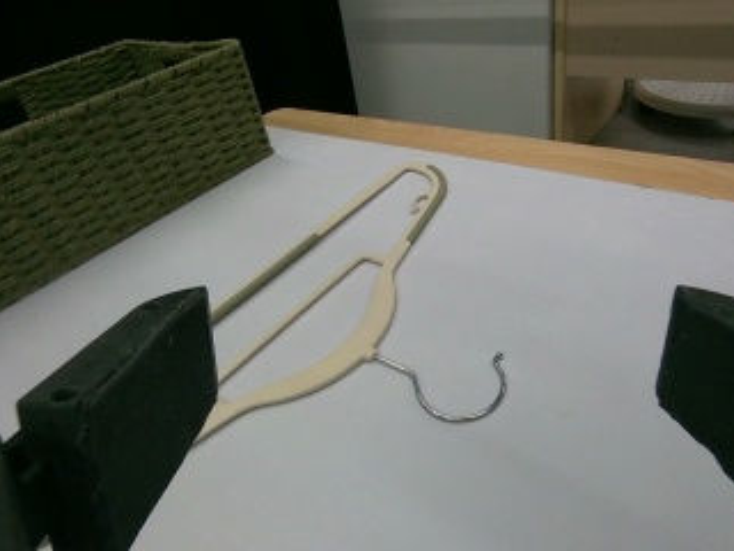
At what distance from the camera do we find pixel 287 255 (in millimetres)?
386

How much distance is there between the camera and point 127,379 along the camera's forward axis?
2.71 inches

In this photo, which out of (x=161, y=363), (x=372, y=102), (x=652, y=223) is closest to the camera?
(x=161, y=363)

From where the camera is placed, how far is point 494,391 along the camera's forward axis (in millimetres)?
254

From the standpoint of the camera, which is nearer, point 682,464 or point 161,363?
point 161,363

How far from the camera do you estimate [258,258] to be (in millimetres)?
401

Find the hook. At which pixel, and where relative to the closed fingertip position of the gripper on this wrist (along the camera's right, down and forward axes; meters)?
(457, 418), offset (0.031, 0.064, 0.133)

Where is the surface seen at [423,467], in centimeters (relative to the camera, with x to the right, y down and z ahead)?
(2.6, 8.9, 23.0)

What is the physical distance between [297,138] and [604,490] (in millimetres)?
497

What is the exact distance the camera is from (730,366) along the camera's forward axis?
7.4 cm

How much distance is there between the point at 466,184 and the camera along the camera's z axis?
42.4cm

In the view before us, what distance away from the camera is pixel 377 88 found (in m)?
1.801

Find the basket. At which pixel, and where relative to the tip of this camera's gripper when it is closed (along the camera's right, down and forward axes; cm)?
(53,161), offset (-26.8, -9.9, 30.3)

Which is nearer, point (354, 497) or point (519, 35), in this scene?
point (354, 497)

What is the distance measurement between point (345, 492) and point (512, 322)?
0.133 meters

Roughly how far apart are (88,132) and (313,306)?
0.852 feet

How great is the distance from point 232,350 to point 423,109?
61.62 inches

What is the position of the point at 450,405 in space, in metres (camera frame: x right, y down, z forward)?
(0.043, 0.066, 0.253)

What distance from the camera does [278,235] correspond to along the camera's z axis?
0.422 metres
